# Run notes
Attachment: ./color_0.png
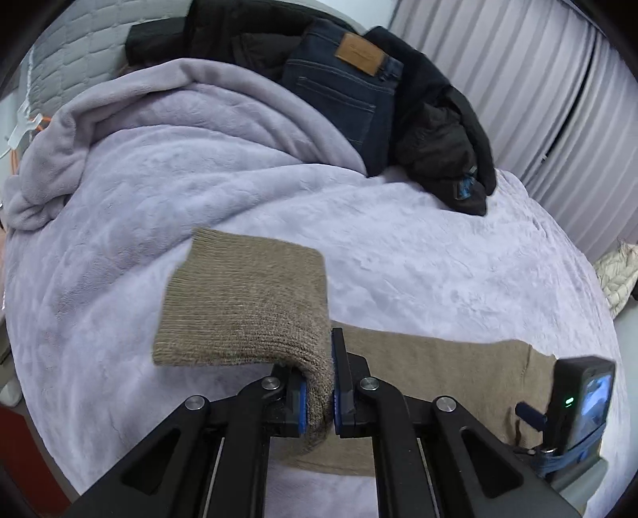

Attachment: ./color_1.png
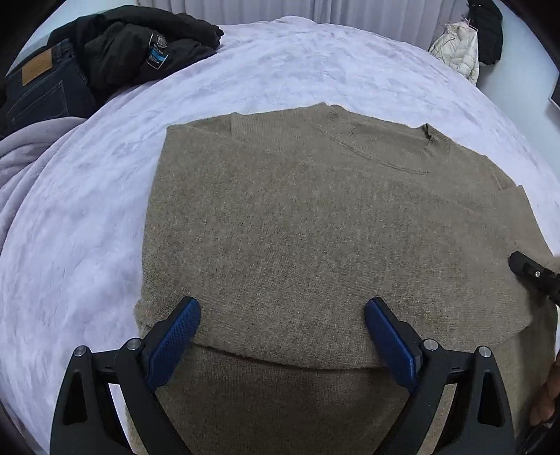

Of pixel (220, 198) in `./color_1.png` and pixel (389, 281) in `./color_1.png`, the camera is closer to pixel (389, 281) in `./color_1.png`.
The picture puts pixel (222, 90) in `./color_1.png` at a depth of 23.9 centimetres.
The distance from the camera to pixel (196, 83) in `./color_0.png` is 23.7 centimetres.
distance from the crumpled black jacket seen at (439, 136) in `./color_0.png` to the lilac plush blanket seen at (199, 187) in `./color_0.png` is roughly 41.6 centimetres
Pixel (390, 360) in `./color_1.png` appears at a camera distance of 7.4 centimetres.
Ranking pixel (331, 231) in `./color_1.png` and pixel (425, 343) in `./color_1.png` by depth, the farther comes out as pixel (331, 231) in `./color_1.png`.
